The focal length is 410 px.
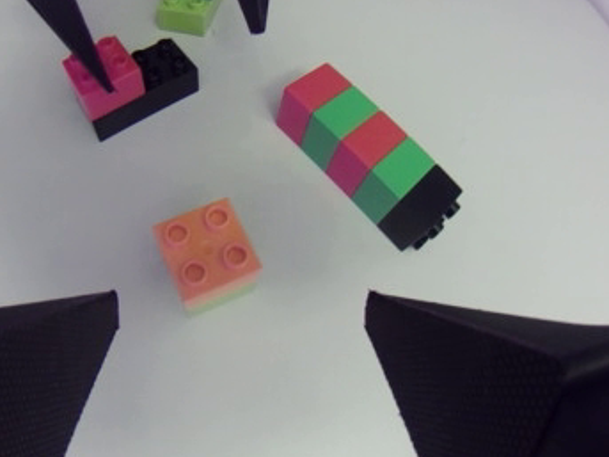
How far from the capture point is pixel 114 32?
8.61 inches

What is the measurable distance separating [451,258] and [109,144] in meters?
0.191

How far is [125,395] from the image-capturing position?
15.1 cm

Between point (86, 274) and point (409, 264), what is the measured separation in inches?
6.14

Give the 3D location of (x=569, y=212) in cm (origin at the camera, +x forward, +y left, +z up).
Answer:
(24.0, -18.7, 0.7)

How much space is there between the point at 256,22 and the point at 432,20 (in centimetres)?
18.4

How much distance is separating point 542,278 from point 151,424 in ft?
0.735

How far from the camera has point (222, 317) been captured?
6.79 inches

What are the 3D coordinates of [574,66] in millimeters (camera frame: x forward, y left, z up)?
(317, -279, 152)

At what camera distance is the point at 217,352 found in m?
0.166

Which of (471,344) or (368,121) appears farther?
(368,121)

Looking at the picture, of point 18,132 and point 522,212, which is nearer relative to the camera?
point 18,132

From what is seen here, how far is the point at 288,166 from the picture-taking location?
20.6 cm

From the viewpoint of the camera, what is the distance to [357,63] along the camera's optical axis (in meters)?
0.245

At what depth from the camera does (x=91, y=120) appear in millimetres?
171

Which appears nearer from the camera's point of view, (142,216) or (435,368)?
(435,368)

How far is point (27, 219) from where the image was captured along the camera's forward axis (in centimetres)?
16.7

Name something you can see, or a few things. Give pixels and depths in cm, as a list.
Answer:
- orange brick [208,251]: 14.2 cm
